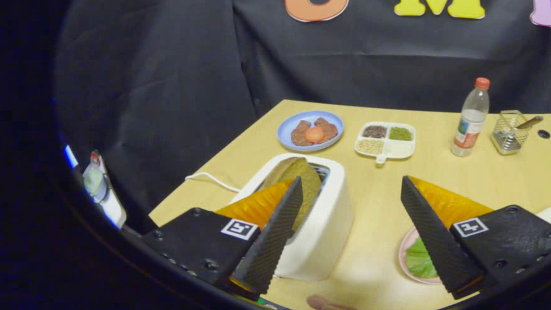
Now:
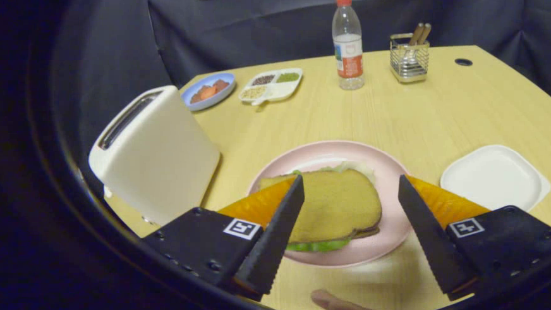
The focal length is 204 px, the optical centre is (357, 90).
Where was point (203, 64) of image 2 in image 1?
[291, 89]
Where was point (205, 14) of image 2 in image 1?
[301, 37]
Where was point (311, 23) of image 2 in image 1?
[415, 73]
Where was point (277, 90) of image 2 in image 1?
[394, 148]
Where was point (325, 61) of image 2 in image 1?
[428, 117]
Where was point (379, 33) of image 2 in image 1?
hidden
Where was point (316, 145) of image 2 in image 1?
hidden
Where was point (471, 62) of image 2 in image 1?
[549, 135]
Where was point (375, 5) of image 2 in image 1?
[477, 65]
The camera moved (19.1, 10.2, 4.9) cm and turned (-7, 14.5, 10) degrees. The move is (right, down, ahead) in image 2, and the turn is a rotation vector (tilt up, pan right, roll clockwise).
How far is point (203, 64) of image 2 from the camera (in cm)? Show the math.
In image 1: (291, 89)
Lens distortion: too large to triangulate
Depth by eye ~ 74.5 cm
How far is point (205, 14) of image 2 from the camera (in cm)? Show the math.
In image 1: (301, 37)
Lens distortion: too large to triangulate
Depth by eye ~ 63.9 cm
